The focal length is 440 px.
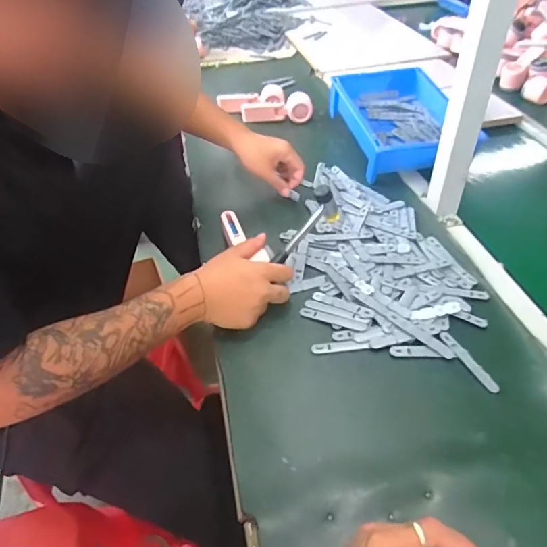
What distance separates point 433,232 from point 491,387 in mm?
285

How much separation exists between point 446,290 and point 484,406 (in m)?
0.17

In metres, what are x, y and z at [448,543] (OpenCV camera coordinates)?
(0.135, 0.209, 0.340)

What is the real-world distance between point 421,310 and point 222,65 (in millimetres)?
1080

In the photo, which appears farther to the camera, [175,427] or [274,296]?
[175,427]

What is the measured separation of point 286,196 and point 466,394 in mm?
432

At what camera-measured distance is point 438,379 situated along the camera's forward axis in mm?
536

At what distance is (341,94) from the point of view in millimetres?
912

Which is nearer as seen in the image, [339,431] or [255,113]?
[339,431]

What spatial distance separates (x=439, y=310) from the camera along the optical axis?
59.4 cm

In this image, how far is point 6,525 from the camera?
66.8 centimetres

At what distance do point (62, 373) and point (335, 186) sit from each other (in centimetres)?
57.1

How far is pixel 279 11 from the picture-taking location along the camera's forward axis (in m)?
1.60

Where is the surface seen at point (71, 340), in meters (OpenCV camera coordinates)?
(-0.212, 0.071, 0.463)

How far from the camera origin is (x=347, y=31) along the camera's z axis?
1472 millimetres

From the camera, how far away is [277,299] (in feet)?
1.93

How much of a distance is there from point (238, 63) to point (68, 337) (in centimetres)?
114.4

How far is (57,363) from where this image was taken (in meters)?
0.45

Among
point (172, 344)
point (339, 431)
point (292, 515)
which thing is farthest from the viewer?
point (172, 344)

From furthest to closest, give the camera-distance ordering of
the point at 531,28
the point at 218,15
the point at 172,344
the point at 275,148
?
1. the point at 218,15
2. the point at 531,28
3. the point at 172,344
4. the point at 275,148

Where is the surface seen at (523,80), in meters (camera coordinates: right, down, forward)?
(0.617, -0.477, 1.088)

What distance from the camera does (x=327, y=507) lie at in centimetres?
44.2

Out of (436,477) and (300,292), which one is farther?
(300,292)
